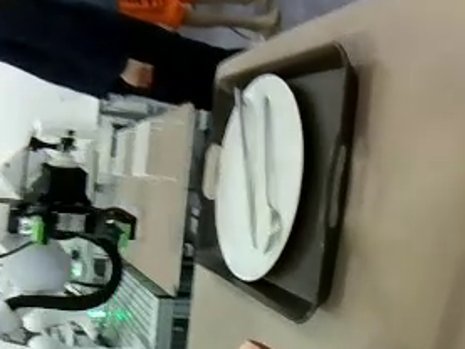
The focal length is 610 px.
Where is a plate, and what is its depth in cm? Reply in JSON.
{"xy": [250, 262], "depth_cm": 75.1}
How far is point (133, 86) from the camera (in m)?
2.309
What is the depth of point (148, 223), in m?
2.109
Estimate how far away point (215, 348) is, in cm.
90.5
